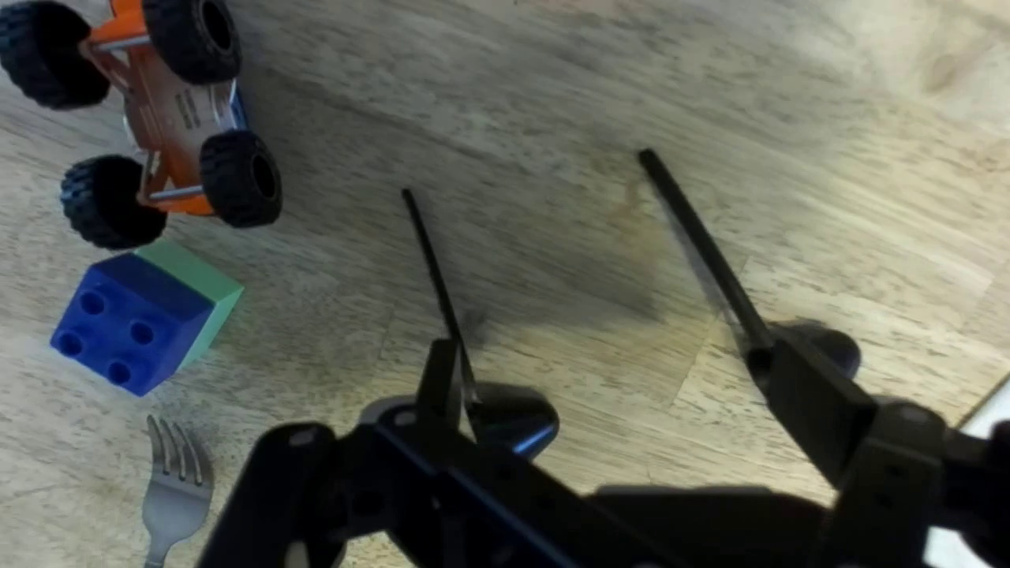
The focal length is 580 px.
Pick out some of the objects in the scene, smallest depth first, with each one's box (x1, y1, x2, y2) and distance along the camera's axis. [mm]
orange toy truck: [0, 0, 282, 249], 141 mm
blue toy block: [50, 253, 215, 396], 164 mm
green toy block: [134, 241, 244, 368], 193 mm
metal fork: [142, 416, 213, 568], 234 mm

